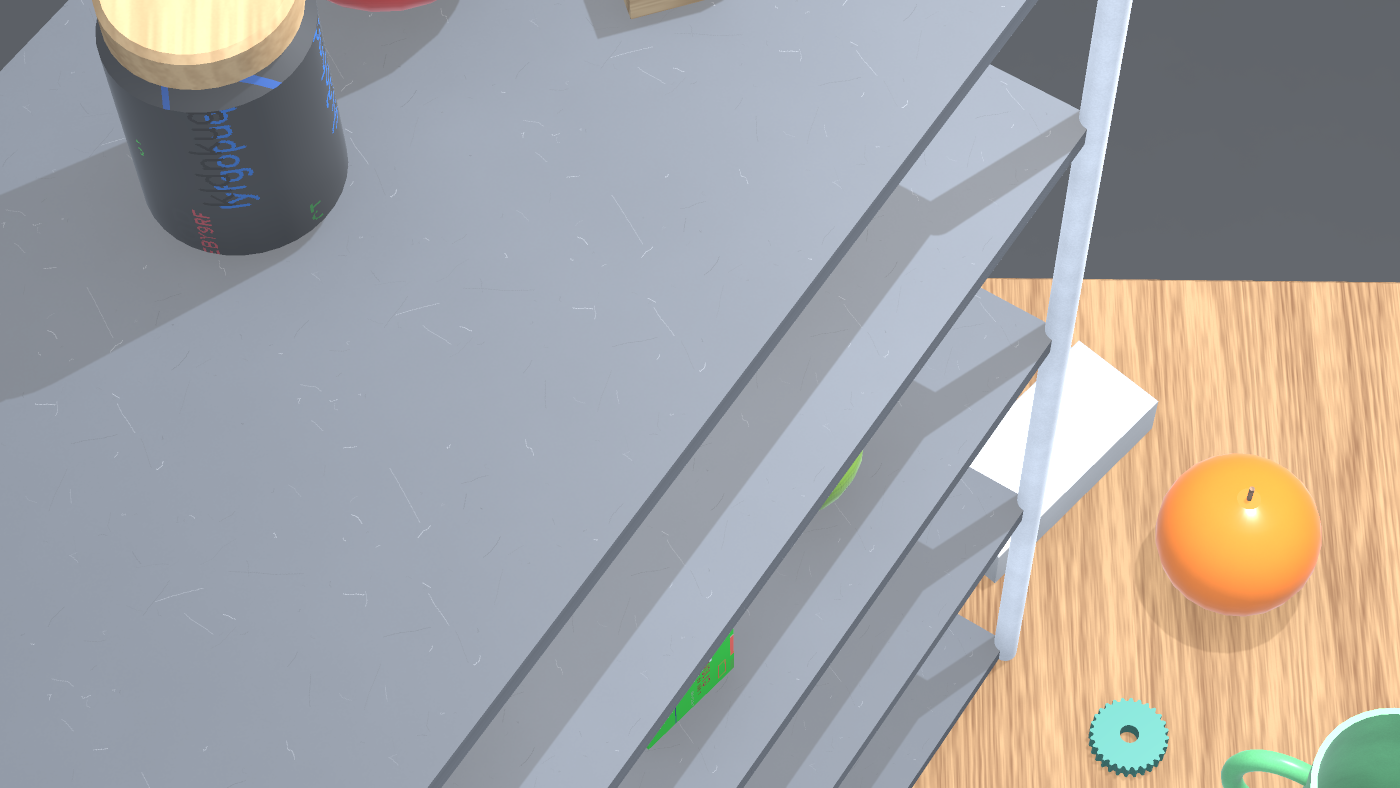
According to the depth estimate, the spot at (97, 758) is 78.0 cm from the camera.
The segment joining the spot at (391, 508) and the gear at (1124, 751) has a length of 66.8 cm.
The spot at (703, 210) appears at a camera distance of 86.5 cm.
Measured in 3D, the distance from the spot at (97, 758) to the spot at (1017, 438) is 76.0 cm.
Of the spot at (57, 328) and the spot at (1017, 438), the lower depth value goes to the spot at (57, 328).
